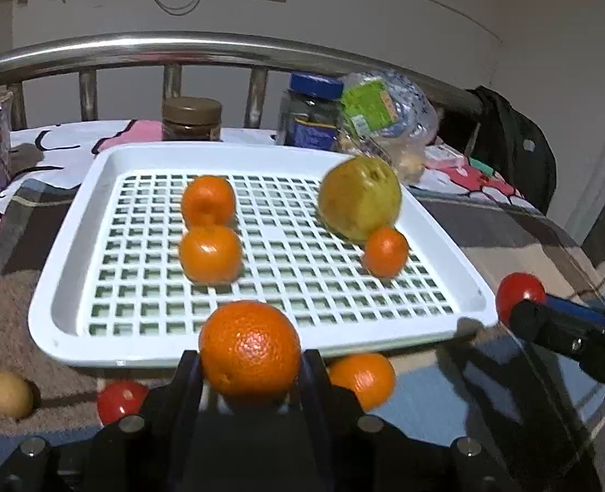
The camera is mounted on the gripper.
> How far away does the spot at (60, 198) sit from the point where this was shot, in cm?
26.5 centimetres
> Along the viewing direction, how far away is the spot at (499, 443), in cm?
17.3 centimetres
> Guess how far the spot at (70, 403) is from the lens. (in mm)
132 millimetres
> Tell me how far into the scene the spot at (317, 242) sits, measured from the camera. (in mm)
282 millimetres
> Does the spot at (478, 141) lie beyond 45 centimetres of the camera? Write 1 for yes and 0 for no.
1
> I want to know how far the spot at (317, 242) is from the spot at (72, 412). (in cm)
21.9 centimetres
